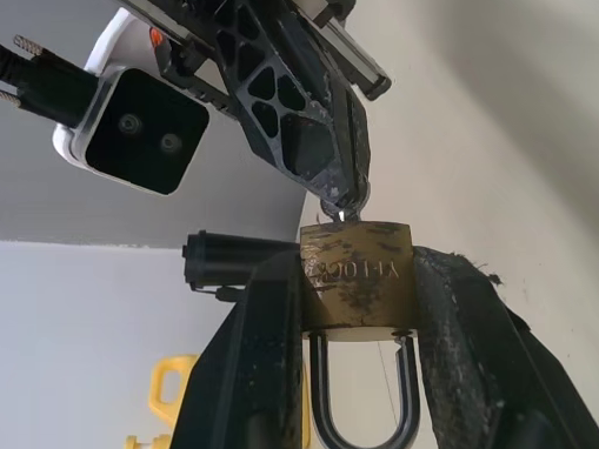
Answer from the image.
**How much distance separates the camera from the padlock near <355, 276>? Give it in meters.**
Around 0.093 meters.

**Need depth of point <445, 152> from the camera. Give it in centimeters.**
It's about 32.3 centimeters away.

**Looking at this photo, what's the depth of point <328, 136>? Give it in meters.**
That's 0.107 meters.

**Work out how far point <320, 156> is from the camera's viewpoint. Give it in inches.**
4.3 inches from the camera.

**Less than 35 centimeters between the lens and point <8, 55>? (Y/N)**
Y

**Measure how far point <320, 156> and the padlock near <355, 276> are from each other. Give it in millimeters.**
It comes to 31 millimeters.

